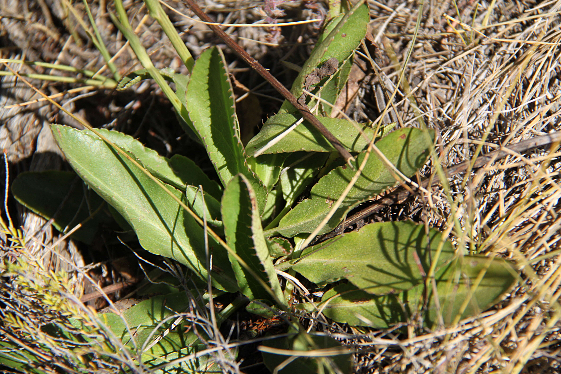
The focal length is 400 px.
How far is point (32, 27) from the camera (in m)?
0.259
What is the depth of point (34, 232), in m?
0.230
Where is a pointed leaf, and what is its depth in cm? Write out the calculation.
Position in the image: (142, 204)
Endpoints: (53, 125), (235, 288)
Size in pixels = √((235 − 53)² + (288 − 125)²) = 244 px
Physical size ≈ 11.6 cm
Distance = focal length × physical size / size in pixels = 400 × 11.6 / 244 = 19.0 cm
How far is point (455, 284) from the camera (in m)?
0.154
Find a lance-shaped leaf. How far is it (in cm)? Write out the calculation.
Position in the image: (413, 298)
Endpoints: (300, 309), (514, 279)
Size in pixels = √((514 − 300)² + (309 − 279)²) = 216 px
Physical size ≈ 8.6 cm
Distance = focal length × physical size / size in pixels = 400 × 8.6 / 216 = 15.9 cm
